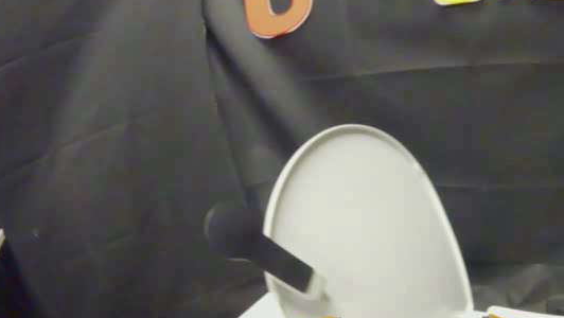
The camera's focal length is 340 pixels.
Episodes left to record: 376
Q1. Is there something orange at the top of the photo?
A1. Yes, part of a rounded orange shape is visible at the top.

Q2. Along the viewing direction, how far away is point <385, 28>? I need it in centimeters. Round it.
A2. 89 cm

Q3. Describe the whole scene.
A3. A pale oval panel with a raised rim, like a toilet lid, stands upright in front of wrinkled black fabric. A dark object with a rounded end and a straight shaft slants across its lower left side. Parts of an orange shape and a yellow shape show at the top edge, and some white surfaces show at the bottom.

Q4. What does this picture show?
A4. It shows a pale, rounded, upright panel that looks like a raised toilet lid, with a dark-handled object in front of it and a black cloth backdrop behind.

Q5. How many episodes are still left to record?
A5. There are 376 episodes left to record.

Q6. Of the raised toilet lid near <370, 247> and point <158, 228>, which lies nearer to the camera?
A6. the raised toilet lid near <370, 247>

